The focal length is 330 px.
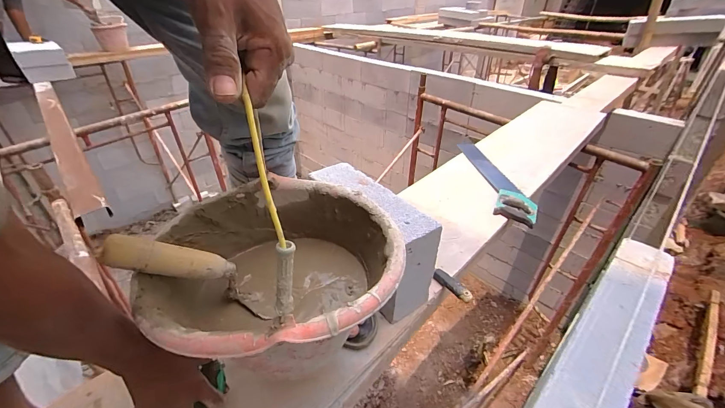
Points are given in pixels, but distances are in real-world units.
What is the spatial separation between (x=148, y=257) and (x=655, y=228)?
2.160 metres

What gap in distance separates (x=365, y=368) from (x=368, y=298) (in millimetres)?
271

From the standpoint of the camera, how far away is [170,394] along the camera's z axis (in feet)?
1.383

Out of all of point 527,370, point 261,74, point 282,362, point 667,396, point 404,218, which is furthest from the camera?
point 527,370

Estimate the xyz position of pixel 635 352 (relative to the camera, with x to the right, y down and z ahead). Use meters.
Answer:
(0.467, 0.254, 0.561)

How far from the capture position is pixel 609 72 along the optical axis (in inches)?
75.71

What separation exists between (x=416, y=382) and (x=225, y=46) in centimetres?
224.1

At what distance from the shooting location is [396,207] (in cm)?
61.1

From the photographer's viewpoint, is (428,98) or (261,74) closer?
(261,74)

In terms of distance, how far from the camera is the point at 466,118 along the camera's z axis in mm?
2448

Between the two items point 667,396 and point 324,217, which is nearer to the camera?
point 324,217

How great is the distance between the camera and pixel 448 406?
6.276 feet

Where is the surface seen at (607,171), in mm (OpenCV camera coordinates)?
(1461, -195, 1954)

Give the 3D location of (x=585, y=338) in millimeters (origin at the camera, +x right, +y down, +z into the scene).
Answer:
(403, 243, 594)

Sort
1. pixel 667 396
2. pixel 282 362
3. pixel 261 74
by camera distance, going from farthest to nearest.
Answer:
pixel 667 396
pixel 282 362
pixel 261 74

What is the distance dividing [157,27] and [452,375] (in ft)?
7.629

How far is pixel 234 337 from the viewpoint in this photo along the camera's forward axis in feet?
1.030

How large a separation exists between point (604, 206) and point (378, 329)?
1661 millimetres

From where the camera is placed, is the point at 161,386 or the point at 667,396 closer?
the point at 161,386

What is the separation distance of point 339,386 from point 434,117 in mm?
2463

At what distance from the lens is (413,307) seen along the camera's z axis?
645 millimetres

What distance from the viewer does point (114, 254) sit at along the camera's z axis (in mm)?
341

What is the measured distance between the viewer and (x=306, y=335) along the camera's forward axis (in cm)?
31.7
